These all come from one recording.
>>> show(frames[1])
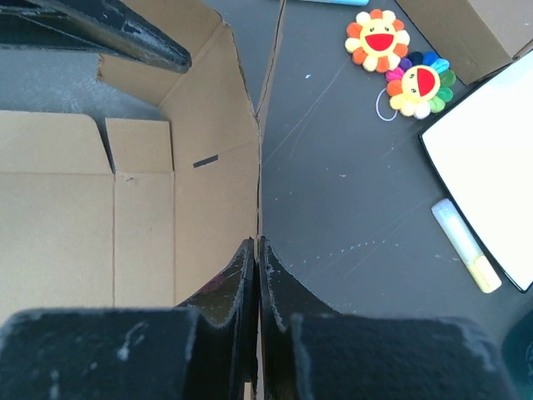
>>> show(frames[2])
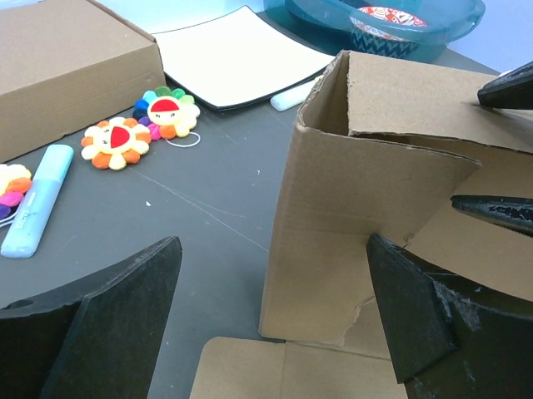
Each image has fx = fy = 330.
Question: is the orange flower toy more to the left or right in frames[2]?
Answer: Left.

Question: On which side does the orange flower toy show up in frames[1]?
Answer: Right.

